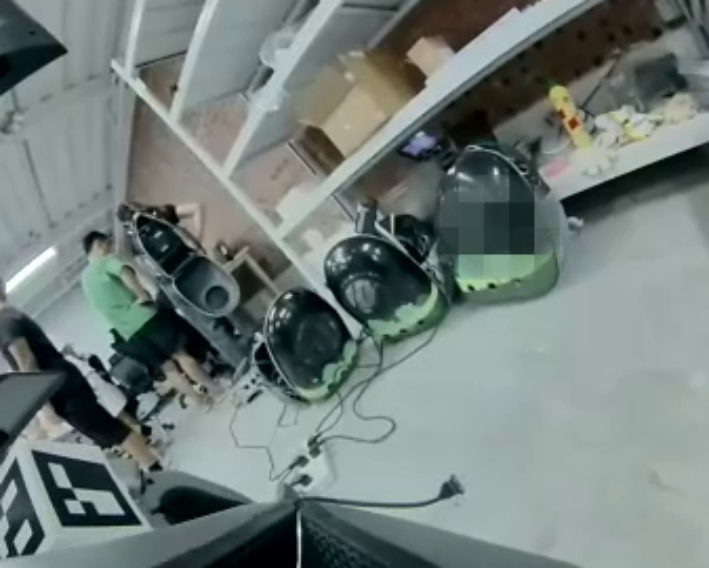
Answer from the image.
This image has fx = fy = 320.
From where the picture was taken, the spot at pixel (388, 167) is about 1.83 m away.
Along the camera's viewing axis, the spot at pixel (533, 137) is 1.28 m out.
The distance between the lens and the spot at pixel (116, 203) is 3.45 m.
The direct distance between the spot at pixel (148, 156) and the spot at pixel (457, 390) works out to 3.49 m.
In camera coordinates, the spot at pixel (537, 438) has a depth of 0.48 m.
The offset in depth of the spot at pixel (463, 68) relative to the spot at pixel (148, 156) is -1.97 m.
